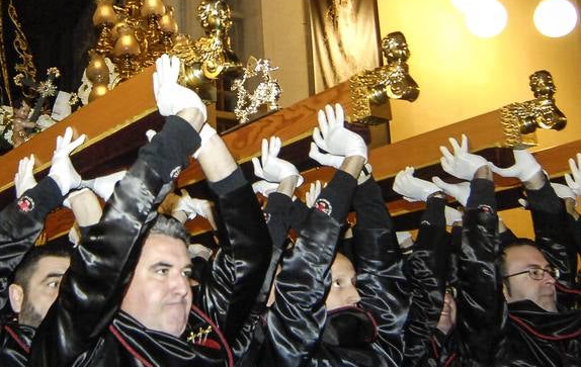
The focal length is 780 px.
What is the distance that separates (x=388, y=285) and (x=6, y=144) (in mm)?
3738

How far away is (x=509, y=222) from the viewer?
30.5 ft

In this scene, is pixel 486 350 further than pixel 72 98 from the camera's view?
No

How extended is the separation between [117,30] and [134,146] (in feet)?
10.9

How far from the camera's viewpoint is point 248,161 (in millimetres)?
3808

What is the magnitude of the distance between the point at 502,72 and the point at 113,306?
8157mm

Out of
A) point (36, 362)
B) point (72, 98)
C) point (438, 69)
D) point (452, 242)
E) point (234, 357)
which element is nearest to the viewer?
point (36, 362)

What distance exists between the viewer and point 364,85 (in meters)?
3.07

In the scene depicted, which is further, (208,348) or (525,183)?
(525,183)

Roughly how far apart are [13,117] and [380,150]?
10.5 feet

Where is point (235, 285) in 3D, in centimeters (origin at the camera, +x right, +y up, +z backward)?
(-21, -37, -286)

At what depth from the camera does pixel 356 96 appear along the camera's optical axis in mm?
3092

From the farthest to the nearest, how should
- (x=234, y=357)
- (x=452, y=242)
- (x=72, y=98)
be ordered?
(x=72, y=98) > (x=452, y=242) > (x=234, y=357)

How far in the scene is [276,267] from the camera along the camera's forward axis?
3.40m

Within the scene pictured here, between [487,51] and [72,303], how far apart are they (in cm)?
815

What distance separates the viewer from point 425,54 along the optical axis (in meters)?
8.92

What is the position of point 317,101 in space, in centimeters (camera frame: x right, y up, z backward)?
(11, 34, -323)

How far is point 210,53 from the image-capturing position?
263cm

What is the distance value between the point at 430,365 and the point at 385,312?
1.75 feet

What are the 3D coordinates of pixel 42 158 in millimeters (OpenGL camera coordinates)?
(-1084, 111, -3328)

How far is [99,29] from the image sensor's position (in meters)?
6.93

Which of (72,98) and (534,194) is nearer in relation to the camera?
(534,194)

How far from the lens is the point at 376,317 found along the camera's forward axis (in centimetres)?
342
